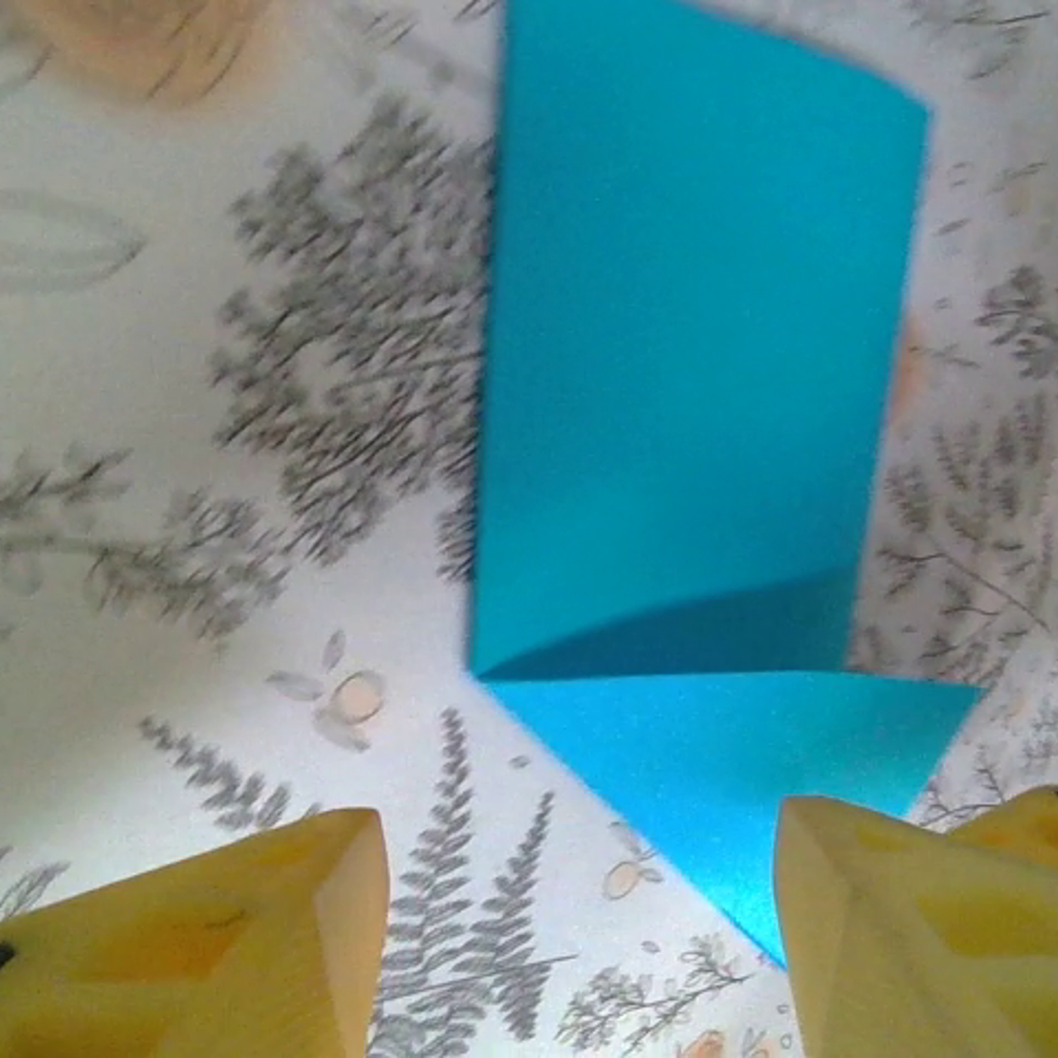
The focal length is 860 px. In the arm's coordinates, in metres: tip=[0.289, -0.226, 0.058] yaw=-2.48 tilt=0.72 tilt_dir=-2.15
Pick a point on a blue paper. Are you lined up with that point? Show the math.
Blue paper: pixel (713, 177)
Spot straight below the gripper: (395, 717)
Offset right in the image ≈ 0.061 m
Offset up in the image ≈ 0.078 m
Image right, in the arm's axes = (cos(yaw), sin(yaw)) = (cos(-2.48), sin(-2.48)) = (-0.789, -0.614)
Image up, in the arm's axes = (-sin(yaw), cos(yaw)) = (0.614, -0.789)
Move = offset right × image right + offset up × image up = 0.061 × (-0.789, -0.614) + 0.078 × (0.614, -0.789) = (0.000, -0.099) m
Goal = tip + move = (0.289, -0.226) + (0.000, -0.099) = (0.289, -0.325) m
Length of the move = √(0.000² + (-0.099)²) = 0.099 m
Lined up (within 0.02 m)? 0.099 ≥ 0.02, so no
